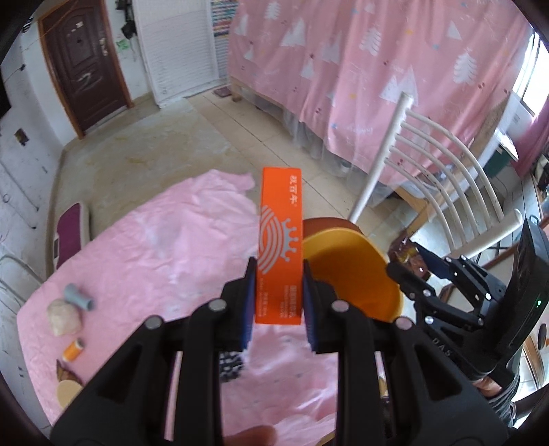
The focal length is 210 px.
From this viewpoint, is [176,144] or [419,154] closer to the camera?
[419,154]

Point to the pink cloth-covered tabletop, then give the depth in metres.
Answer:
(165, 247), 0.234 metres

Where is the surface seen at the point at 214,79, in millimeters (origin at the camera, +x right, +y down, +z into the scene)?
(-745, -1628, 2055)

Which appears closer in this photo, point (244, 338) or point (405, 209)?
point (244, 338)

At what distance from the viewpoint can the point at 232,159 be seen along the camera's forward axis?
1.418 meters

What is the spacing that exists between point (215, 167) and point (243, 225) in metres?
1.226

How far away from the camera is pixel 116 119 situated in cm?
186.8

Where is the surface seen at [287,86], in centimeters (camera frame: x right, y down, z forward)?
(7.0, -88.5, 124.2)

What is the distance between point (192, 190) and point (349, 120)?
1027 mm

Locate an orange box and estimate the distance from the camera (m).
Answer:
(280, 240), 0.110 m

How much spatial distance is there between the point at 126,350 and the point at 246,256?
0.624 feet

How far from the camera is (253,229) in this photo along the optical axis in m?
0.260

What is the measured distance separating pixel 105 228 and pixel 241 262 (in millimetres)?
1421

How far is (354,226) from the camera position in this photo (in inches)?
25.74

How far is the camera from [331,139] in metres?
1.137

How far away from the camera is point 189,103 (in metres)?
1.897

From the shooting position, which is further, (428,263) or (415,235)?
(415,235)

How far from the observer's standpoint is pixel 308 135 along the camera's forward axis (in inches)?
52.01

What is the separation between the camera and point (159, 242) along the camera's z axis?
0.237 meters
